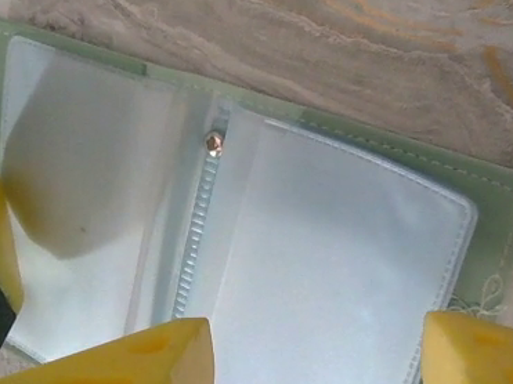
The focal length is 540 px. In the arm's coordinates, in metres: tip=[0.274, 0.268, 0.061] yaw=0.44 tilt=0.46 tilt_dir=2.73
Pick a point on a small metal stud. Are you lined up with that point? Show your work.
Small metal stud: at (215, 138)
Where the gripper would land: (373, 258)
Error right in the picture ≈ -0.042 m
Error up in the picture ≈ 0.030 m
Picture right, in the arm's axes = (cos(yaw), sin(yaw)) = (cos(0.44), sin(0.44)) = (0.905, 0.426)
Picture up, in the arm's axes = (-sin(yaw), cos(yaw)) = (-0.426, 0.905)
Move = error right × picture right + error up × picture up = -0.042 × (0.905, 0.426) + 0.030 × (-0.426, 0.905) = (-0.051, 0.009) m
Target = tip + move = (0.274, 0.268) + (-0.051, 0.009) = (0.223, 0.277) m
Length of the move = √((-0.051)² + 0.009²) = 0.052 m
Lined up (within 0.02 m)? 0.052 ≥ 0.02, so no
